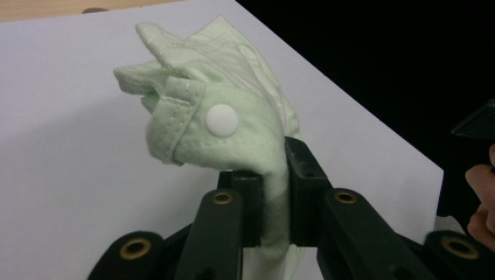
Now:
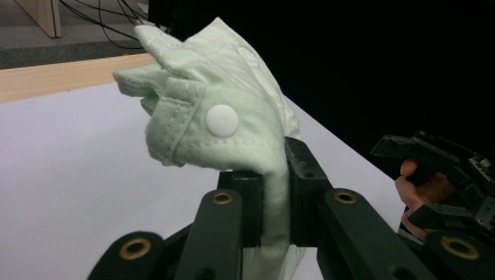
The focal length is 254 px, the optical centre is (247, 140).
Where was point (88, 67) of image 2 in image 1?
out of view
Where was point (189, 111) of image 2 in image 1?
moved
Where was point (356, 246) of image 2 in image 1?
on the gripper
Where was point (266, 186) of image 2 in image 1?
moved
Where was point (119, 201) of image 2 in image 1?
[30, 208]
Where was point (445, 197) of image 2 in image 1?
out of view
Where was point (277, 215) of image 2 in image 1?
moved
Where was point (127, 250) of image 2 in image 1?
on the gripper
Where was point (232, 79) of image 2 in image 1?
moved
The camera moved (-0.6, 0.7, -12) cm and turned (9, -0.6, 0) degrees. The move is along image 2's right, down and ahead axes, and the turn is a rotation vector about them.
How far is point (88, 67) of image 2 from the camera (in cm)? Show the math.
Same point in image 1: out of view, so can't triangulate
Estimated depth ≈ 46.1 cm
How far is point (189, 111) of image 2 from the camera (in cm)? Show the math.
Same point in image 1: it moved, so can't triangulate
Estimated depth ≈ 8.0 cm
